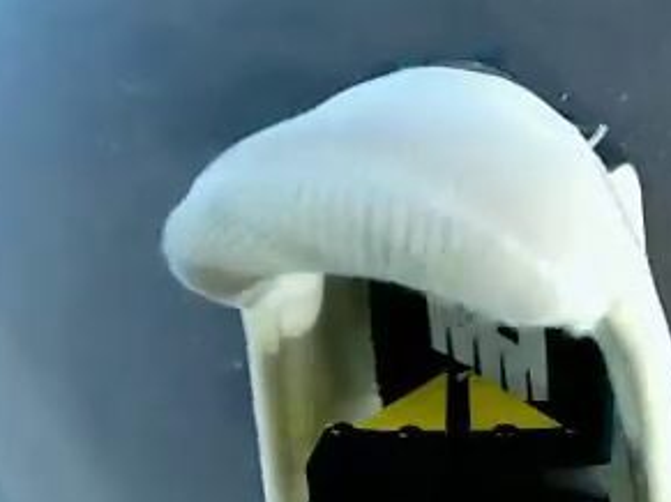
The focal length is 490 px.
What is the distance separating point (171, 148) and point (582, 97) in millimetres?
162

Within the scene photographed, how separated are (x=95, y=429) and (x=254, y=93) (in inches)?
7.95

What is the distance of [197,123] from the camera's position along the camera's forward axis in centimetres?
19.2

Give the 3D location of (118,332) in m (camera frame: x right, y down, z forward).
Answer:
(-0.107, 0.041, 0.221)

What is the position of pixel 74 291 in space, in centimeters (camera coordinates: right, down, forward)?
(-14.0, 2.5, 23.3)

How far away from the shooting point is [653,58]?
0.122m

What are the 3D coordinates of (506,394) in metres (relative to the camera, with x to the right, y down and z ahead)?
(0.035, 0.032, 0.098)

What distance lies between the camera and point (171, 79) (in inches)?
7.76

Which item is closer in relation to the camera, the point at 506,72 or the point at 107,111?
the point at 506,72

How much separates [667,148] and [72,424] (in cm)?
32.4

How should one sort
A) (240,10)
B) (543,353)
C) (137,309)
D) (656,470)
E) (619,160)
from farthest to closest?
(137,309)
(240,10)
(619,160)
(543,353)
(656,470)

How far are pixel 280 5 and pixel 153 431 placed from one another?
20.0 centimetres

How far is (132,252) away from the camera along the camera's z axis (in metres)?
0.211

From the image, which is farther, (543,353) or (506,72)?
(506,72)

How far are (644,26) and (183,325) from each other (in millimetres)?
210

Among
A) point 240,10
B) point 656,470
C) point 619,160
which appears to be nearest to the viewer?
point 656,470

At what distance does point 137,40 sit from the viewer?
207 millimetres

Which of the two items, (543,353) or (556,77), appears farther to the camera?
(556,77)

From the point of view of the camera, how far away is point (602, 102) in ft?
0.429

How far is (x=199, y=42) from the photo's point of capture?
0.190 m

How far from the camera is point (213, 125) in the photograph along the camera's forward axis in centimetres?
18.8

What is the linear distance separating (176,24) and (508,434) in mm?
204

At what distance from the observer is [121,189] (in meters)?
0.213
